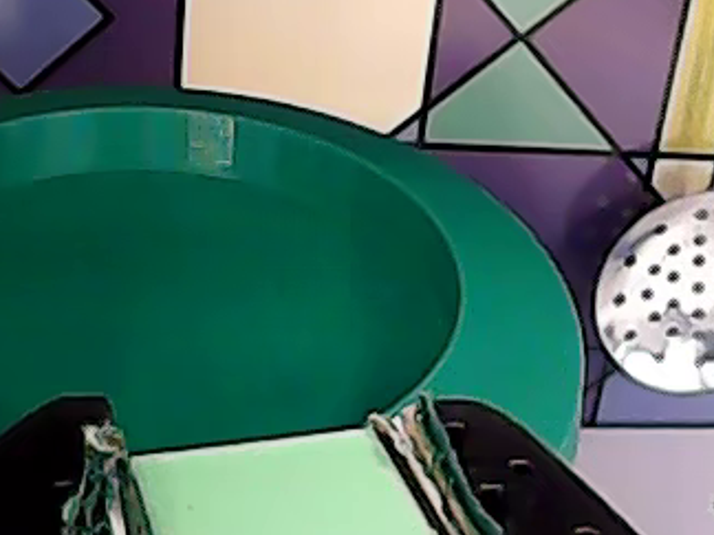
the skimmer located at (699, 289) camera range	0.37 m
depth reading for the point at (675, 241)	0.37 m
depth of the point at (642, 359)	0.38 m
depth to the point at (602, 399)	0.43 m
range to the point at (618, 183)	0.38 m
distance from camera to the point at (424, 124)	0.37 m
the skimmer located at (699, 289) ↔ the point at (424, 124) distance	0.08 m
